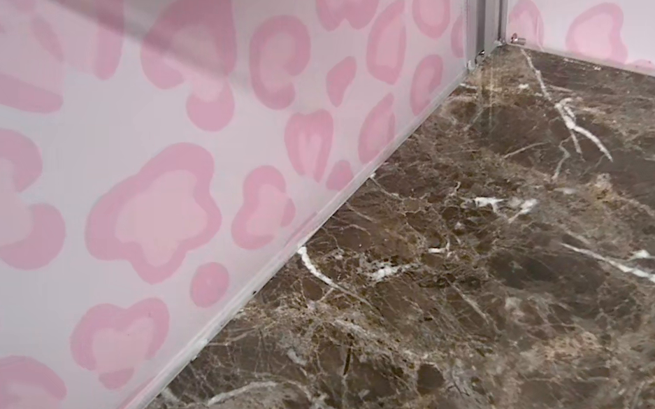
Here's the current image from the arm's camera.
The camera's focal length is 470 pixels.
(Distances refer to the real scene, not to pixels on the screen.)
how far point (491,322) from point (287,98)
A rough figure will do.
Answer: It comes to 21cm.
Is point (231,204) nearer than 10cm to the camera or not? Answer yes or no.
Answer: No.
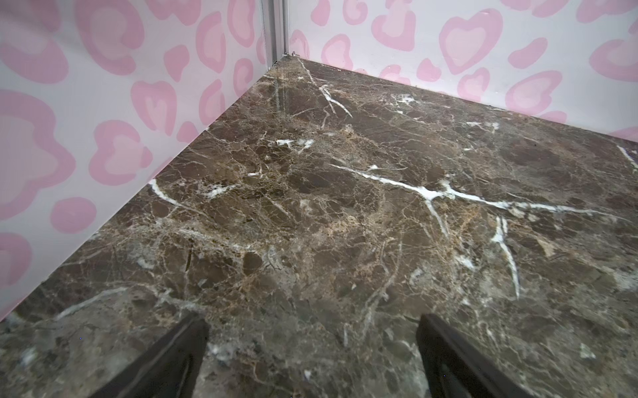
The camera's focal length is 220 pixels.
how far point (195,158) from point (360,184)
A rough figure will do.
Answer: It comes to 18cm.
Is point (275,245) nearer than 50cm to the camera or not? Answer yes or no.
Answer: Yes.
